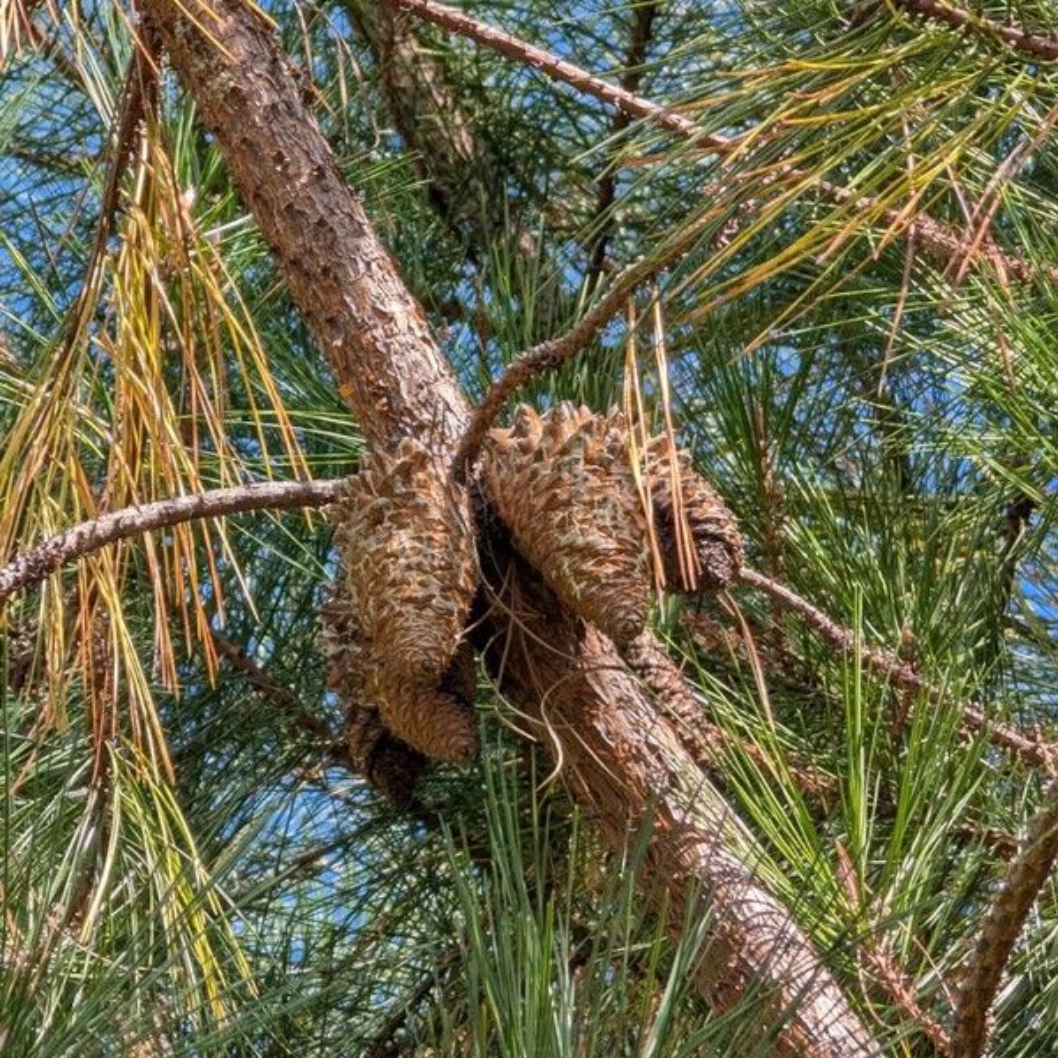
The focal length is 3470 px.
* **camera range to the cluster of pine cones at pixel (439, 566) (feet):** 5.3
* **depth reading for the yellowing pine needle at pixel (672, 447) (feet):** 5.5
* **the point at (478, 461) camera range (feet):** 5.6
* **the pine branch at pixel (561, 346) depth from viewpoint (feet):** 5.2
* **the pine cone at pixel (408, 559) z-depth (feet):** 5.3
